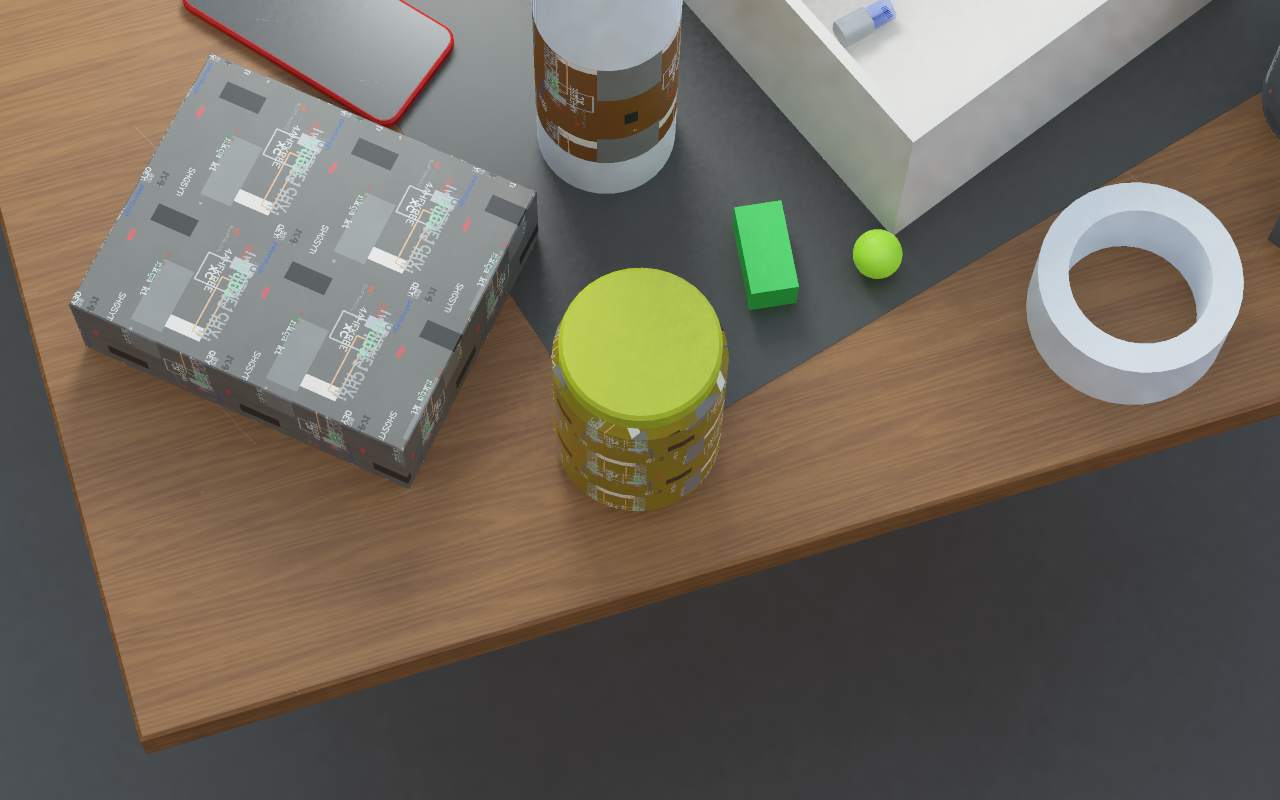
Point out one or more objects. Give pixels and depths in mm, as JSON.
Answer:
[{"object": "block", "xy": [765, 255], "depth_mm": 1692}]

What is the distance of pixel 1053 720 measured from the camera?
229.6 centimetres

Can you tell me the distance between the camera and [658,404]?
1.541m

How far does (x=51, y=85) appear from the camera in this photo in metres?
1.747

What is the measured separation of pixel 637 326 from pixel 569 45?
0.145 meters

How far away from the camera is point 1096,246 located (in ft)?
5.623

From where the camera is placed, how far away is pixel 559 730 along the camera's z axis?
2289mm

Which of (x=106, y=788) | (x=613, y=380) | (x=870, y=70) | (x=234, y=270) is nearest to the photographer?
(x=613, y=380)

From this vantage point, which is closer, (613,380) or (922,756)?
(613,380)

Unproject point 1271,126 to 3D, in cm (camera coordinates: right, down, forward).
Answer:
(34.7, -15.0, 173.9)

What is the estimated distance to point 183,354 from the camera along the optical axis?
5.340ft

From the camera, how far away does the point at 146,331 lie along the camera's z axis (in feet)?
5.352

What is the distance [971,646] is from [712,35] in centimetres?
70.2

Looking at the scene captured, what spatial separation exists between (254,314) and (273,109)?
0.384ft

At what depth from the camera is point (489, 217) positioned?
1.656 metres

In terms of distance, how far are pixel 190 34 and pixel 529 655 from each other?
27.32 inches

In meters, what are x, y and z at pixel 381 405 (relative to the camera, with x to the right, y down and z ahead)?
(-0.132, 0.003, 1.619)
